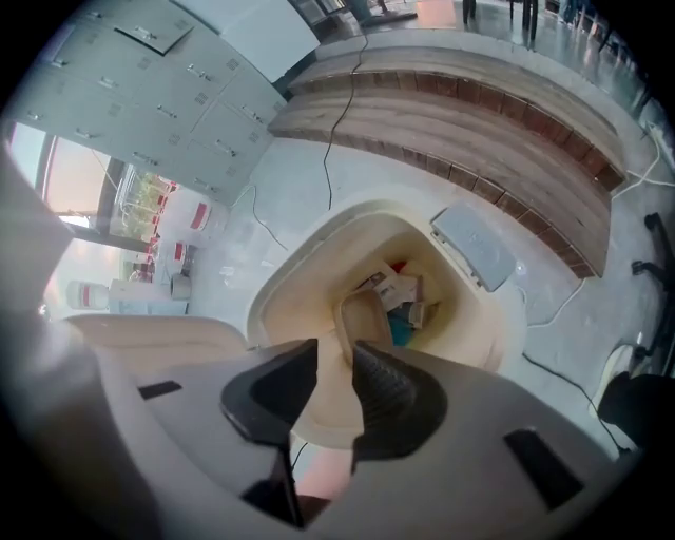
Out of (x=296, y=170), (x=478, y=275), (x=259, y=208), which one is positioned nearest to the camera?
(x=478, y=275)

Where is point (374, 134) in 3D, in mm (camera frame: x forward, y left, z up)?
(486, -138, 476)

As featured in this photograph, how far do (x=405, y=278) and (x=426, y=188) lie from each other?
343 millimetres

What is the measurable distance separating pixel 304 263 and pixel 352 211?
77 mm

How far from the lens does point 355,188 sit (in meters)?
0.601

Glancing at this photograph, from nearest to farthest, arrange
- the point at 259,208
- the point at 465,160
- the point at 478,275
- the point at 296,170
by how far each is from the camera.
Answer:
the point at 478,275, the point at 465,160, the point at 296,170, the point at 259,208

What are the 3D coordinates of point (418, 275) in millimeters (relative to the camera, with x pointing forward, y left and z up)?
(376, -204, -32)

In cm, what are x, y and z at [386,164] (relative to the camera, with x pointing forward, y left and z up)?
(55.4, -19.3, 39.1)

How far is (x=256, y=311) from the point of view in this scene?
185mm

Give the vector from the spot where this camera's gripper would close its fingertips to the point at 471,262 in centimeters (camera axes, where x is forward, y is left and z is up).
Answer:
(-1.9, -9.7, 5.4)

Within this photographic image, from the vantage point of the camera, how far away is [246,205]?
975 millimetres

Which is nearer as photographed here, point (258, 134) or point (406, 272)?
point (406, 272)

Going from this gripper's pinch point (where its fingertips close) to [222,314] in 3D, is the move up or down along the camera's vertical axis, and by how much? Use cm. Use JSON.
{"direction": "down", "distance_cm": 31.2}

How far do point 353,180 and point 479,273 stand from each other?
2.066 ft

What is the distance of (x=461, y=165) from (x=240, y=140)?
4.156 ft

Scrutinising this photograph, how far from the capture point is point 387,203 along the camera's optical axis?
4.99 inches

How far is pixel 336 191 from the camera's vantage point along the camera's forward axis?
639mm

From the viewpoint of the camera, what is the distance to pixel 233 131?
0.759 metres

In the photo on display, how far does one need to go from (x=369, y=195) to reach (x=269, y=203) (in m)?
0.878

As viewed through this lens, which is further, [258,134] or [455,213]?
[258,134]

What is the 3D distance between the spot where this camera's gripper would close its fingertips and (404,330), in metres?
0.328

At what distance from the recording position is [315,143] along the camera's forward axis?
0.757m

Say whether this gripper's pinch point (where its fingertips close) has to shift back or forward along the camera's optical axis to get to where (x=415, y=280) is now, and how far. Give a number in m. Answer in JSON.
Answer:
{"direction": "forward", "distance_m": 0.252}

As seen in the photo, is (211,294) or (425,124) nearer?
(425,124)

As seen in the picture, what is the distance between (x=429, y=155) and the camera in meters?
0.398

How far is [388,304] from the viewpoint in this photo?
0.380 metres

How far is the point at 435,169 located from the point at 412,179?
8.6cm
